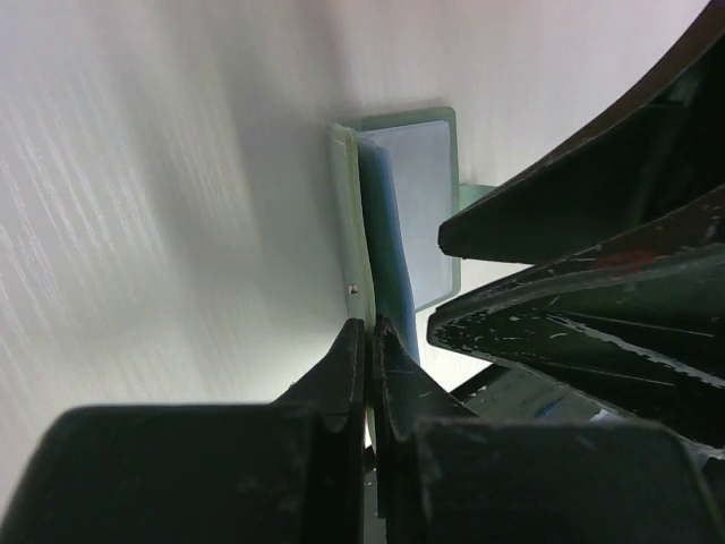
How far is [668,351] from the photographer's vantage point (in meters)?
0.105

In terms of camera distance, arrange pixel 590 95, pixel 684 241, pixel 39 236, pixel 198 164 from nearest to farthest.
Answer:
pixel 684 241 < pixel 39 236 < pixel 198 164 < pixel 590 95

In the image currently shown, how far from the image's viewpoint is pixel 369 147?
125 millimetres

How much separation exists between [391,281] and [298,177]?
7.4cm

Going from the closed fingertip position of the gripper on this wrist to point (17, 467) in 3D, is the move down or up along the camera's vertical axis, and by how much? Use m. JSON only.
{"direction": "down", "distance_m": 0.046}

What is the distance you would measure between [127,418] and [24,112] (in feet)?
0.458

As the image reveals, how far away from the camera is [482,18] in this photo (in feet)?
0.752

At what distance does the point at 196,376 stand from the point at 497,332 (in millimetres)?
122

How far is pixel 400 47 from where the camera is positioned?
203mm

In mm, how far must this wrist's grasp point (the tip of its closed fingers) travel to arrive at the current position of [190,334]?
75

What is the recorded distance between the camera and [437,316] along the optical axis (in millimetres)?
128

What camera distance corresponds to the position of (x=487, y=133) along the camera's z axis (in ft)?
0.822

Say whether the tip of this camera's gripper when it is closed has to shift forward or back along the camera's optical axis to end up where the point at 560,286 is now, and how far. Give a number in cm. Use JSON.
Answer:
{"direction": "back", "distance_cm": 4.4}

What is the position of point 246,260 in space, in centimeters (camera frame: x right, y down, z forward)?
(-5.0, -0.5, 18.1)

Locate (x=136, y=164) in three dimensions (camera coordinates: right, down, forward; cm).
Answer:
(-7.9, -3.7, 15.0)

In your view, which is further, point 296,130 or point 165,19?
point 296,130

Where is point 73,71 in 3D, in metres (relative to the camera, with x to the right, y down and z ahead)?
(-0.091, -0.062, 0.134)

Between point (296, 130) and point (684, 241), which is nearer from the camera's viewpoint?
point (684, 241)

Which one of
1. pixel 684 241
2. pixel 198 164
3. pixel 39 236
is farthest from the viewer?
pixel 198 164

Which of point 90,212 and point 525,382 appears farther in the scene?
point 525,382

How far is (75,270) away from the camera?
14.6 cm

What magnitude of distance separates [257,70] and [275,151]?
0.030 m

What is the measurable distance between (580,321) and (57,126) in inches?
6.38

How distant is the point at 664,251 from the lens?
0.290ft

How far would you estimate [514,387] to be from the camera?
1.058ft

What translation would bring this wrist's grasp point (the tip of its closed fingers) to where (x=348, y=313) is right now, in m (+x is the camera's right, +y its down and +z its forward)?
(-0.011, 0.001, 0.069)

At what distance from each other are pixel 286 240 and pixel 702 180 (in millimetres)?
148
